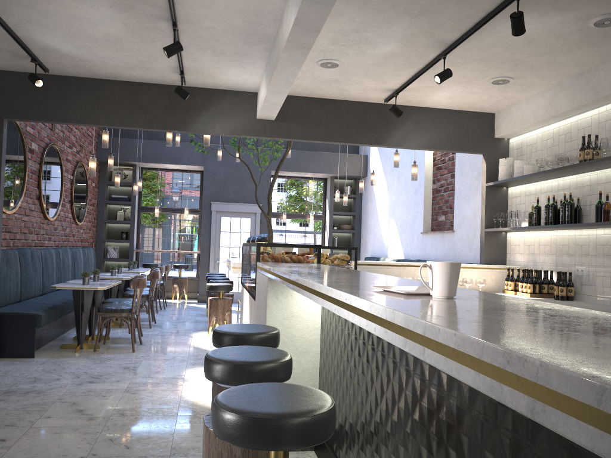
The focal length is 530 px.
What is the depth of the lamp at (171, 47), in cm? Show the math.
Opposite edges: (165, 54), (181, 43)
Physical size ≈ 15.0 cm
Size in the image = √((181 − 165)² + (54 − 43)²) = 19 px
Depth = focal length × physical size ÷ size in the image = 530 × 15.0 ÷ 19 = 418.4 cm
